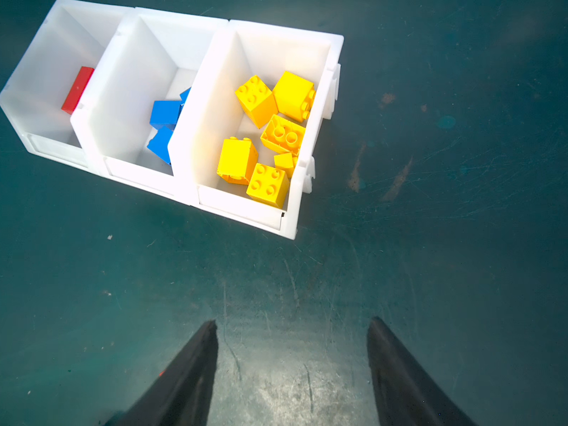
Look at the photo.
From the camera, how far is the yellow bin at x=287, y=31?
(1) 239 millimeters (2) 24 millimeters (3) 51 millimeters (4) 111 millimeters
1
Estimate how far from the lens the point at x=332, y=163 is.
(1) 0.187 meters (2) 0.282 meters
2
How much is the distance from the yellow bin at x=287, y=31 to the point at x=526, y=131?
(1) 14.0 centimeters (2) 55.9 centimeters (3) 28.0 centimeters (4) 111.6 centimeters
3
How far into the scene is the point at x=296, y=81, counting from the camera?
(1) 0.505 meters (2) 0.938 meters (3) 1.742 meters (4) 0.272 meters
4
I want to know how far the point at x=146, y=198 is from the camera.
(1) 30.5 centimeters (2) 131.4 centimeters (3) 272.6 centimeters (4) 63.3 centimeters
1
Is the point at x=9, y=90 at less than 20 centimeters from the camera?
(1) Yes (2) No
2
